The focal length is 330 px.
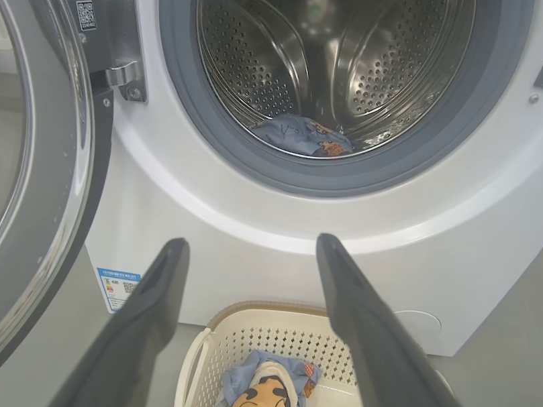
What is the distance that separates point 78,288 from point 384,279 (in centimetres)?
54.4

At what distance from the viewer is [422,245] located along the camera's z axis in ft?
1.35

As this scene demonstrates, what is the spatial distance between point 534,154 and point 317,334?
0.35m

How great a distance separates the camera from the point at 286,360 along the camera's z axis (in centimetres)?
50.2

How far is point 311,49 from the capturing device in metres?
0.63

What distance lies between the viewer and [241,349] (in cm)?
49.1

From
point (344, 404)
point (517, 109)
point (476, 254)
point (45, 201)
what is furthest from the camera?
point (344, 404)

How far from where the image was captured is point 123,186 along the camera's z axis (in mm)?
391

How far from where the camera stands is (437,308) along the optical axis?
0.48m

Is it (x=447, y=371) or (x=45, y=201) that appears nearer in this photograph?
(x=45, y=201)

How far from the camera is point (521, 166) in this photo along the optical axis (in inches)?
13.91

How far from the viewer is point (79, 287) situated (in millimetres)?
608

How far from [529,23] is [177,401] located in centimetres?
49.2

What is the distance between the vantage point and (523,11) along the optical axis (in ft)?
0.93

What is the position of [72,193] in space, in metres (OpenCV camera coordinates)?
(-0.126, -0.006, 0.206)

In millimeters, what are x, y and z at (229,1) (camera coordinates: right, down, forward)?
(-74, -363, 591)

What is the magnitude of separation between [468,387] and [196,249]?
0.50m

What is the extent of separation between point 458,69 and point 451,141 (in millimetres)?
73

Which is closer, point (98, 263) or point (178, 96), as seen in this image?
point (178, 96)

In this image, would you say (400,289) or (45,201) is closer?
(45,201)

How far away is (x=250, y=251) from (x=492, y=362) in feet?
1.62

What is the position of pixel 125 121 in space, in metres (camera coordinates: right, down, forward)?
(-0.162, -0.091, 0.361)

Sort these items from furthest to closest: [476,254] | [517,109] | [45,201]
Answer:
[476,254]
[517,109]
[45,201]
